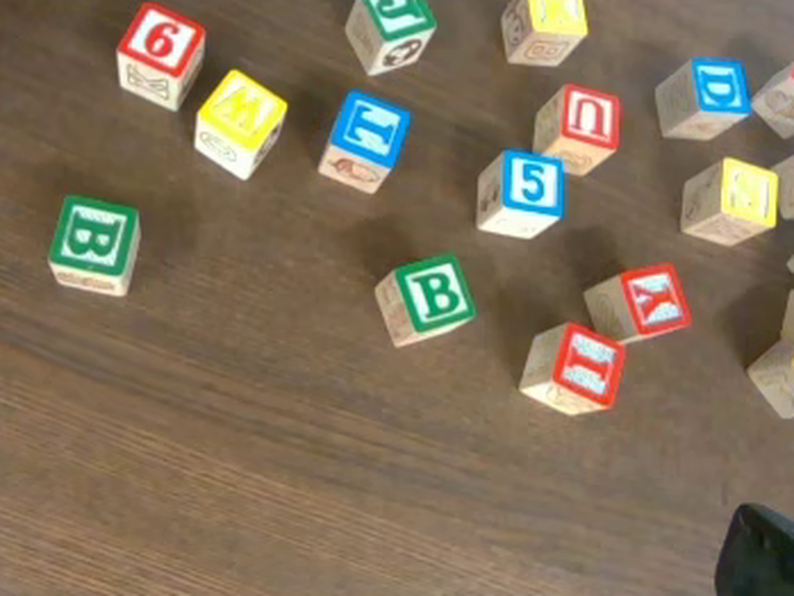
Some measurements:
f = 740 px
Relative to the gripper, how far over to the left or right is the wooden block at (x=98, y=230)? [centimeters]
Should be 8.6 centimeters to the left.
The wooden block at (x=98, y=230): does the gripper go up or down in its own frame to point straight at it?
Shift down.
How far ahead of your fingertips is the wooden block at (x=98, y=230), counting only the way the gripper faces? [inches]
About 8.4 inches, forward only.
